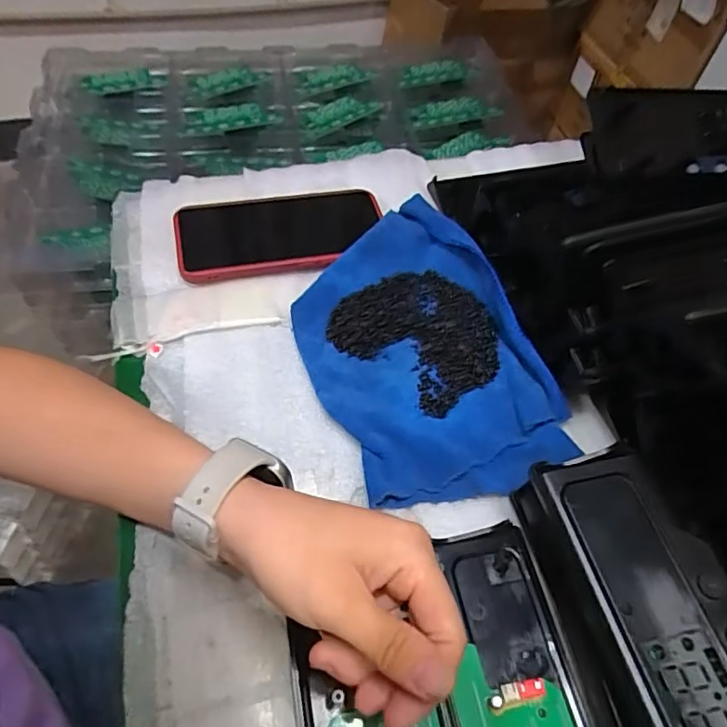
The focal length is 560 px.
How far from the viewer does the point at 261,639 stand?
0.937 ft

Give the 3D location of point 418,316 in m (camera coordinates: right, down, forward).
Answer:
(0.041, -0.034, 0.411)

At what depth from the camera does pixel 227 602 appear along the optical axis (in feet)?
0.96

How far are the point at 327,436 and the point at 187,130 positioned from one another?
56.9cm

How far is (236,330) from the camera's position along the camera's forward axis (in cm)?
39.7

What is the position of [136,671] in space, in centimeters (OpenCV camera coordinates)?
(-11.3, 15.3, 27.8)

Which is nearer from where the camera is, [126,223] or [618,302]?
[618,302]

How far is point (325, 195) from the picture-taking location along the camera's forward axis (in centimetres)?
47.3

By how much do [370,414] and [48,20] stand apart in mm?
1526

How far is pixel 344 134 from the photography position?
31.34 inches

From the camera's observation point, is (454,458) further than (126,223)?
No

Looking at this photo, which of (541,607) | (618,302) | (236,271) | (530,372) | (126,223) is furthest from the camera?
(126,223)

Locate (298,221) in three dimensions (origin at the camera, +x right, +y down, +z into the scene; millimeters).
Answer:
(-54, -119, 470)

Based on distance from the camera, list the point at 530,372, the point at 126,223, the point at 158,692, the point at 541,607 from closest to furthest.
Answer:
the point at 158,692 < the point at 541,607 < the point at 530,372 < the point at 126,223

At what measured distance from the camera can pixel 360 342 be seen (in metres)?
0.39

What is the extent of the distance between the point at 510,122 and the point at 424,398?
0.60m

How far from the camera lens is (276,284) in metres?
0.42

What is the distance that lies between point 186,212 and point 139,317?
9.9 cm

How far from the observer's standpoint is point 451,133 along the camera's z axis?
0.79 metres

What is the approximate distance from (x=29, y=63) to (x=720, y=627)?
1.76 metres

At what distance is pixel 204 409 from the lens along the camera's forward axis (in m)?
0.35

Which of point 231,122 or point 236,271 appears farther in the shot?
point 231,122

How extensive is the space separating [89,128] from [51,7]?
2.874ft
